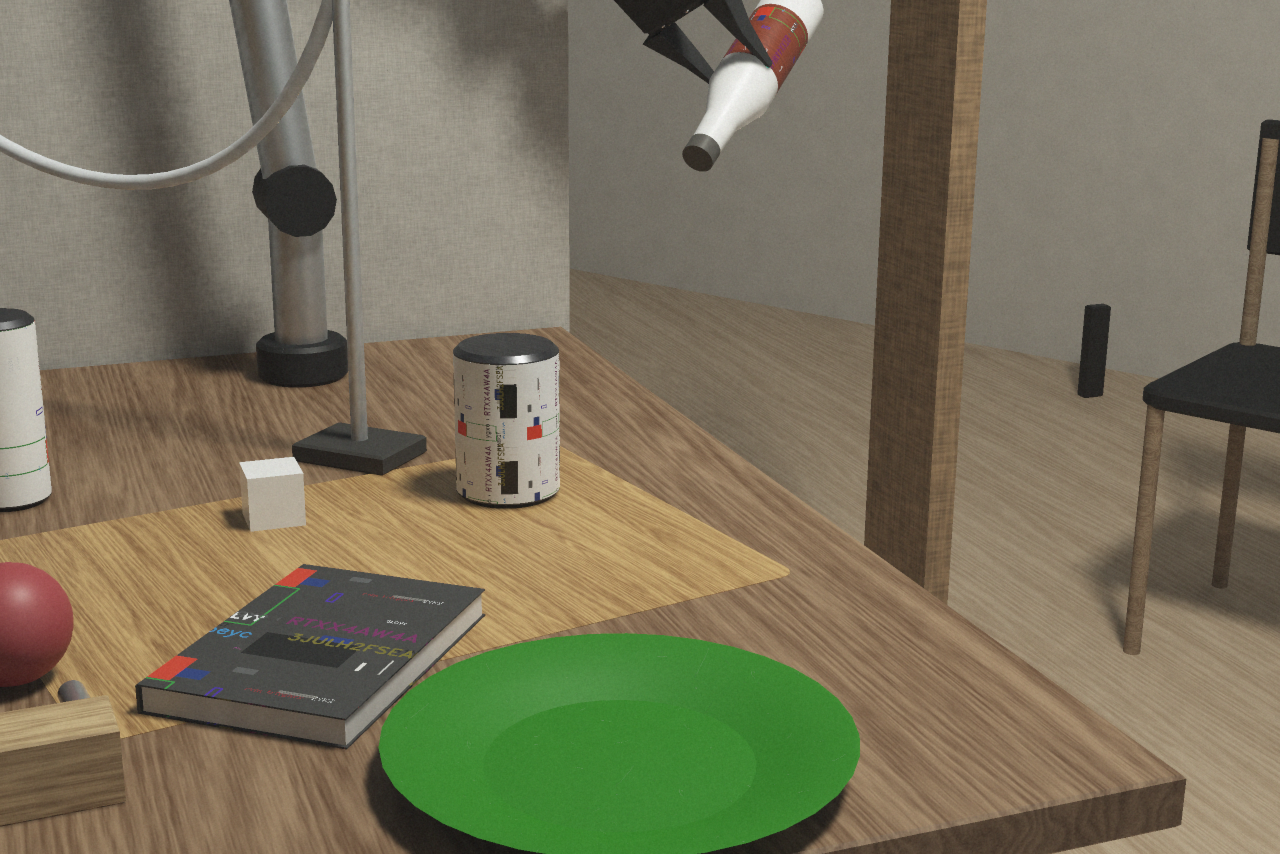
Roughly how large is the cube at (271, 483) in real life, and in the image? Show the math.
Real size ≈ 4.8 cm
Edge pixels: (269, 459), (276, 528)
Apparent size = √((276 - 269)² + (528 - 459)²) = 69 px
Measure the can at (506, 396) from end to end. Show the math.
Real size ≈ 12.3 cm
Edge pixels: (505, 333), (508, 508)
Apparent size = √((508 - 505)² + (508 - 333)²) = 175 px
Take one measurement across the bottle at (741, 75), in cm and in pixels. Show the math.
Real size ≈ 5.8 cm
Edge pixels: (720, 62), (774, 95)
Apparent size = √((774 - 720)² + (95 - 62)²) = 63 px
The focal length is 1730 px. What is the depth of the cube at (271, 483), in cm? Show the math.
Distance from the camera = focal length · real size / apparent size = 1730 · 4.8 / 69 = 120.3 cm
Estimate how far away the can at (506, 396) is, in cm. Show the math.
Distance from the camera = focal length · real size / apparent size = 1730 · 12.3 / 175 = 121.6 cm
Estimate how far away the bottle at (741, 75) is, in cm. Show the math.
Distance from the camera = focal length · real size / apparent size = 1730 · 5.8 / 63 = 159.3 cm
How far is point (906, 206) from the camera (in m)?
2.450
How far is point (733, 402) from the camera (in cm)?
429.3
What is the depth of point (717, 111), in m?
1.559
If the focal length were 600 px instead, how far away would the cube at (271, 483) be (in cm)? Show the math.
Distance from the camera = focal length · real size / apparent size = 600 · 4.8 / 69 = 41.7 cm
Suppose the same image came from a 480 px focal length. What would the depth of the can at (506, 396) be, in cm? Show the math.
Distance from the camera = focal length · real size / apparent size = 480 · 12.3 / 175 = 33.7 cm
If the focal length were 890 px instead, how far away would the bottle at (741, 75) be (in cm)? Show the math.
Distance from the camera = focal length · real size / apparent size = 890 · 5.8 / 63 = 81.9 cm
